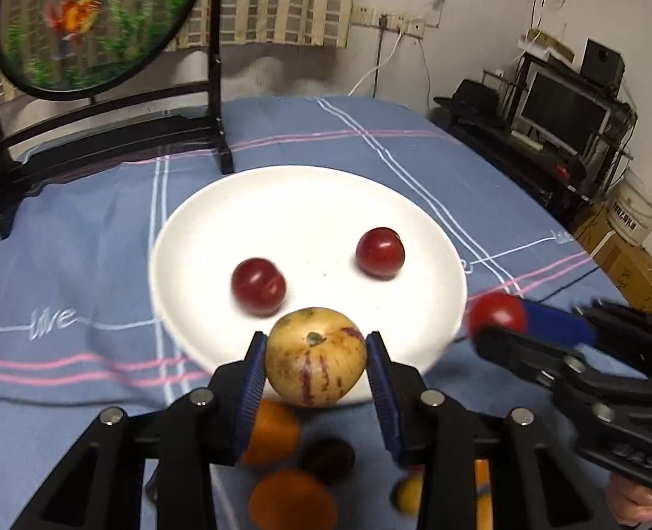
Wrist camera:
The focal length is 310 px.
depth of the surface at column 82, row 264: 226 mm
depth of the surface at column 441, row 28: 957 mm
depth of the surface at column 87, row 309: 197 mm
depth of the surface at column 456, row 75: 1131 mm
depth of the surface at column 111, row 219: 271 mm
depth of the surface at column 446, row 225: 331 mm
